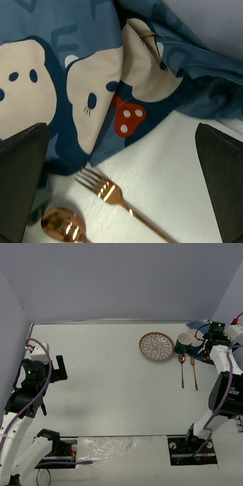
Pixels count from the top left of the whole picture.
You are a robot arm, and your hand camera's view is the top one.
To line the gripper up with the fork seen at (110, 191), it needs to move 1.2 centimeters to the left.
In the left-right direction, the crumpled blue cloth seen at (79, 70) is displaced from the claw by 4.9 centimeters to the left.
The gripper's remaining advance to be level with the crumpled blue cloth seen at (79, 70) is 12.6 centimeters.
